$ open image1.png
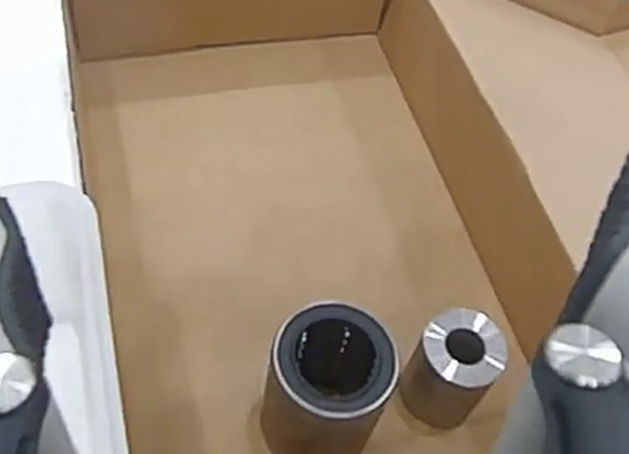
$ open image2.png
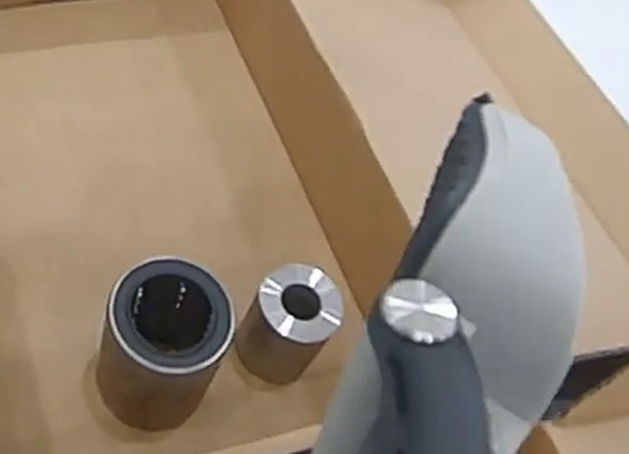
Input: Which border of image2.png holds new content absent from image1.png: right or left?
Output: right
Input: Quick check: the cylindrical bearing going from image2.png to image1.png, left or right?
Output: right
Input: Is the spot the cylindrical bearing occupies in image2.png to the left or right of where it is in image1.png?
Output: left
